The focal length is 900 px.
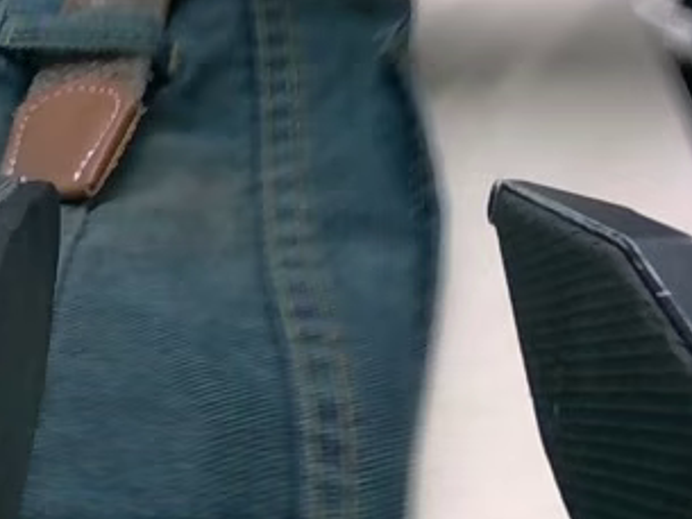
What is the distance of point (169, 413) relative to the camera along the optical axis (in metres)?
0.174

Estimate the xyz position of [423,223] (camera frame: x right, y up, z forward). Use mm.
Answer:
(19, 9, 230)

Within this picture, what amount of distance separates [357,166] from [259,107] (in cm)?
3.3

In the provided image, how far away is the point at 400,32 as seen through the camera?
279mm

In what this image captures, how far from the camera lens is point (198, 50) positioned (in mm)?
256

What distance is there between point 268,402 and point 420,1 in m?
0.176

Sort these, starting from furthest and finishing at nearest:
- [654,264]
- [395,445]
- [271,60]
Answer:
[271,60], [395,445], [654,264]

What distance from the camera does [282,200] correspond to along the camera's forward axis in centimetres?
22.3

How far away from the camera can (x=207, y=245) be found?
210 millimetres

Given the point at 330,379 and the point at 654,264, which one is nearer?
the point at 654,264

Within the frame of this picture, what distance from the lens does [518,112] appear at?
10.76 inches

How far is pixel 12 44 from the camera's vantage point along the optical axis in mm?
241

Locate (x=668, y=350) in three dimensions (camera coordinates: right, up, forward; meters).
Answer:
(0.023, -0.006, 0.069)

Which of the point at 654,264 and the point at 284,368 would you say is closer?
the point at 654,264

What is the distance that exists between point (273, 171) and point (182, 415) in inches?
3.03

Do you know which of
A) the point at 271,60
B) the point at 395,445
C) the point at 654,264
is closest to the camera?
the point at 654,264

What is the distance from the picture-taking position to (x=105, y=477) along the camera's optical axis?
161 mm

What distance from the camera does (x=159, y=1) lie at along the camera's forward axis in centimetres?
25.2

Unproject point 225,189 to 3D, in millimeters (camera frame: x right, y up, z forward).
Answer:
(-31, 18, 225)

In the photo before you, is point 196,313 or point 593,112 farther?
point 593,112

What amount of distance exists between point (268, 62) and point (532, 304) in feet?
0.585

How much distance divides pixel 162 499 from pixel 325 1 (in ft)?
0.570

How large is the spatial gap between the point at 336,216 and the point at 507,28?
11.9cm
